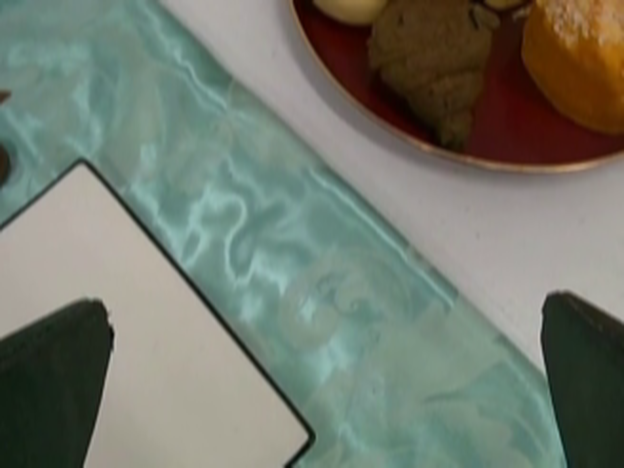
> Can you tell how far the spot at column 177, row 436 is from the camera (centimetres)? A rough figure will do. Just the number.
41
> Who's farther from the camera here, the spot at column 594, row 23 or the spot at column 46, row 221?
spot at column 46, row 221
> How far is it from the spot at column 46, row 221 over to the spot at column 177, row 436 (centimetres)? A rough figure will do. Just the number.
15
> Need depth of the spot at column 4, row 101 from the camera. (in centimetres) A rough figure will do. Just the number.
48
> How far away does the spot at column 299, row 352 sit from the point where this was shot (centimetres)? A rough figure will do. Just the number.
42
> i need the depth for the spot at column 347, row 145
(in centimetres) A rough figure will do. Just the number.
46
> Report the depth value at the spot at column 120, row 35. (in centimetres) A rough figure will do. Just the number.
48
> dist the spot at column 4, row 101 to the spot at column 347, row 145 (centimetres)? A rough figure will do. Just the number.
22
